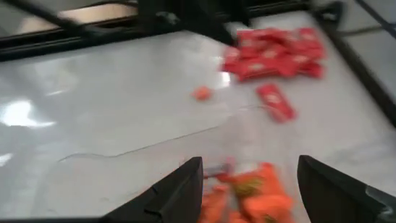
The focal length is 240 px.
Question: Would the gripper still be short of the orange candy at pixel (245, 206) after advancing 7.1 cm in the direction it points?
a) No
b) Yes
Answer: b)

